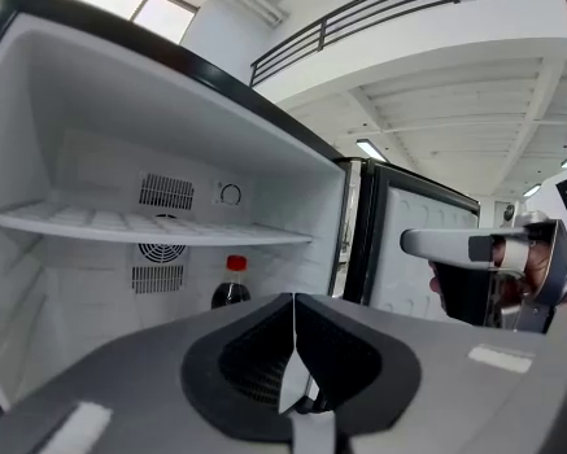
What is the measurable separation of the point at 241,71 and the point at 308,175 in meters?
3.531

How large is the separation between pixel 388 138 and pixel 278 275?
9.506 feet

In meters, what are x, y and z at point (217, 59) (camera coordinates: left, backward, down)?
(1.109, -2.387, -2.657)

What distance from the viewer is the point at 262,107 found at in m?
0.154

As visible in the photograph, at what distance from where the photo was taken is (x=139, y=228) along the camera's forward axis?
157mm

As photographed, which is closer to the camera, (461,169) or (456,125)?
(456,125)

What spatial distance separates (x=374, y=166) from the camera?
0.861 feet

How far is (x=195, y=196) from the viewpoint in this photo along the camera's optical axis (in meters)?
0.332

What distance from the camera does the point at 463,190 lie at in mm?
3764

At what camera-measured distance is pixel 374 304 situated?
0.287 meters

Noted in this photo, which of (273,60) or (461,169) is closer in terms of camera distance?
(273,60)

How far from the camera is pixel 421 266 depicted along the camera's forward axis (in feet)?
1.077

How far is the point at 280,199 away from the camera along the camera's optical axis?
36.2 centimetres

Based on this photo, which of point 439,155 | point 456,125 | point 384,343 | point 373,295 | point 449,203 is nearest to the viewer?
point 384,343

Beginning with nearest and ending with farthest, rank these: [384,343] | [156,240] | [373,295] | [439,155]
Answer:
[384,343] → [156,240] → [373,295] → [439,155]

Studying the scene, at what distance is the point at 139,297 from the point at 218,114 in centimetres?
31.8

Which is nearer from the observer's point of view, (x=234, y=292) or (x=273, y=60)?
(x=234, y=292)

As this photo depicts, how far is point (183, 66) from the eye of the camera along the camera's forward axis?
0.098 meters

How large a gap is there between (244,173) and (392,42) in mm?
1717

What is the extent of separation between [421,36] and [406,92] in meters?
0.794

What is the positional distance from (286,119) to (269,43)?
401.5 centimetres

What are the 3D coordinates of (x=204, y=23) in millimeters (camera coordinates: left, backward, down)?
(1356, -2065, -3237)

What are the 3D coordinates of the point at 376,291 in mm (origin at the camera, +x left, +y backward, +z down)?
(-144, -286, 103)
